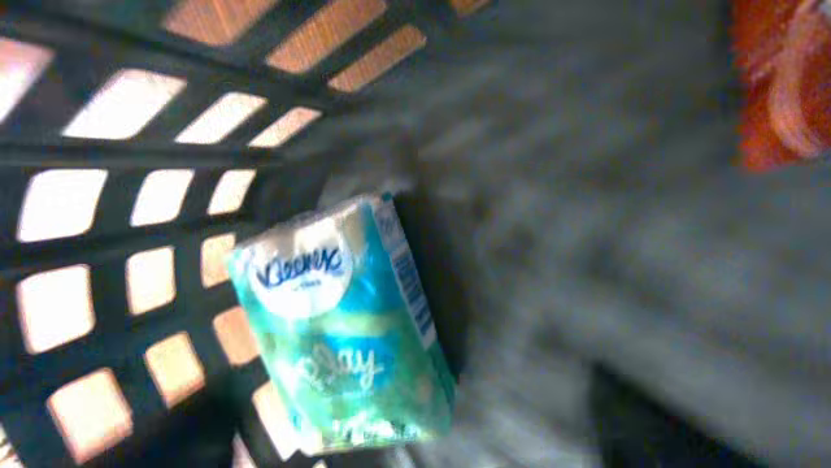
Estimate how much forward motion is left before the fingertips draw even with the teal packet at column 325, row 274. Measure in meters. Digits only.
=> 0.034
Is the target, the teal packet, left or right of where the fingers are?
=> left
